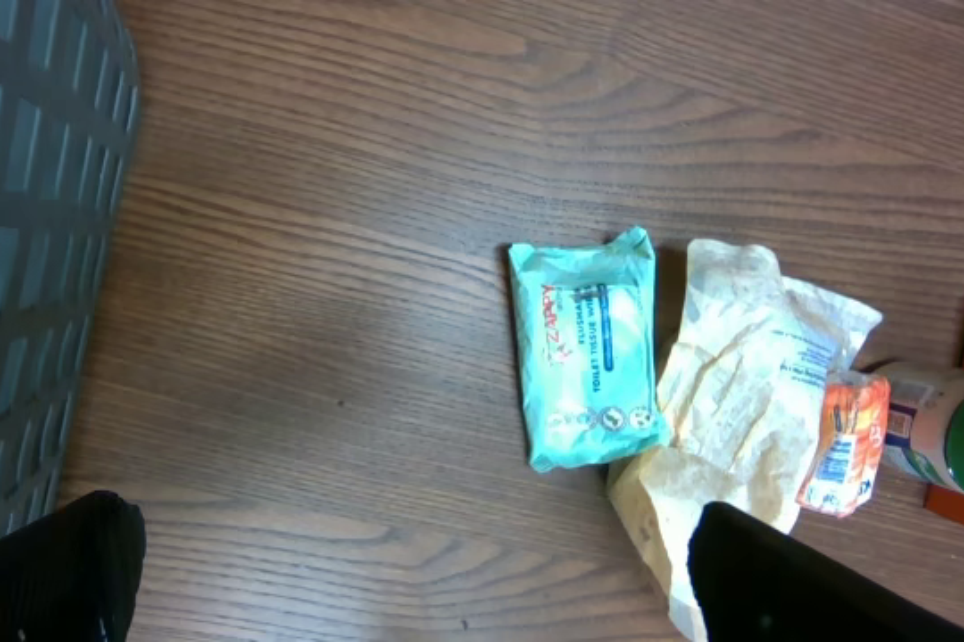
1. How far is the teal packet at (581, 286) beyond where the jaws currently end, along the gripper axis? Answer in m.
0.213 meters
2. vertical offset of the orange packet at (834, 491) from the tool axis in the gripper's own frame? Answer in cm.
Down by 14.8 centimeters
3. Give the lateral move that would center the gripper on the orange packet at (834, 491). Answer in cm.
Right by 23.0 centimeters
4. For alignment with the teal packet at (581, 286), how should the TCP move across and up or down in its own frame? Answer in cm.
Right by 8.9 centimeters / down by 4.5 centimeters
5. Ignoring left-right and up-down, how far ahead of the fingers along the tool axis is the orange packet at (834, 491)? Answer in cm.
17.0 centimeters
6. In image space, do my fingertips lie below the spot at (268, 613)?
No
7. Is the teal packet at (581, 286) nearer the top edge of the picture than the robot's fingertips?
Yes
